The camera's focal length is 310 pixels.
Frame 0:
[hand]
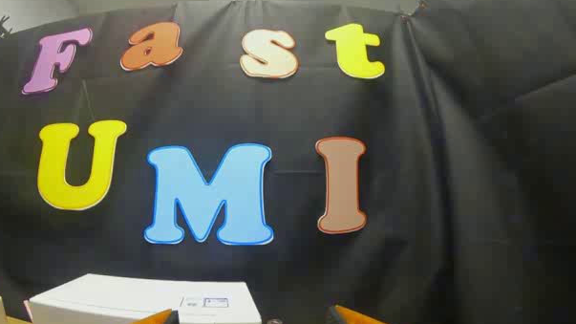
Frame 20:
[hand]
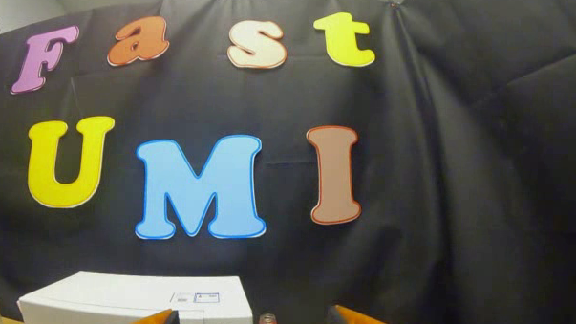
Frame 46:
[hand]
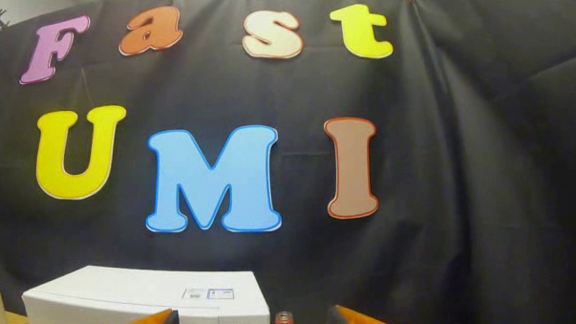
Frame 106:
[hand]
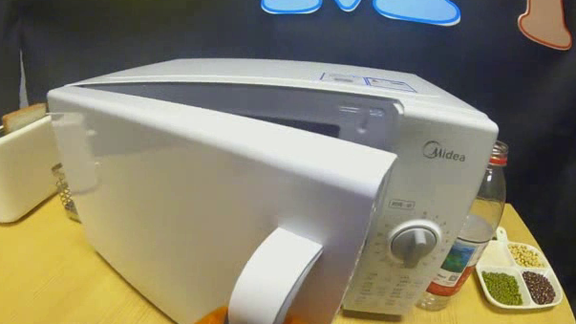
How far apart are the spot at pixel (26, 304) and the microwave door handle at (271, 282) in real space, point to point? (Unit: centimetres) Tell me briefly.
Best guess: 36.7 cm.

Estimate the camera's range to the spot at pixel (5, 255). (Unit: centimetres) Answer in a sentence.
The spot at pixel (5, 255) sits about 31.2 cm away.

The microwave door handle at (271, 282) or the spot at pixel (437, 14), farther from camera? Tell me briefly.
the spot at pixel (437, 14)

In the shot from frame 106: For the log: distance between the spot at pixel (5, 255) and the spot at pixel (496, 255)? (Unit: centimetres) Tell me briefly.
73.2 cm or so.

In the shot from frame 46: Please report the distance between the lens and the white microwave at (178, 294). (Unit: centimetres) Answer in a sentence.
I'd say 43.2 cm.

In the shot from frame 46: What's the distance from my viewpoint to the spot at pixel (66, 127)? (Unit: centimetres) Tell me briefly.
76.6 cm.

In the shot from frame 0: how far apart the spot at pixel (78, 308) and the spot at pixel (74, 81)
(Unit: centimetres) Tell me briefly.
Just about 87.9 cm.

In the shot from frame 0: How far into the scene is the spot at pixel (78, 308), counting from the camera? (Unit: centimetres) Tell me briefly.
Roughly 35.3 cm from the viewpoint.

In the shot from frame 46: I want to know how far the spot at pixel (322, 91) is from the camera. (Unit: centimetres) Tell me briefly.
Maybe 86.2 cm.

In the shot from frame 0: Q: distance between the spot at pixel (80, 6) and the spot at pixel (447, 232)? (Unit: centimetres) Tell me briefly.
About 315.8 cm.

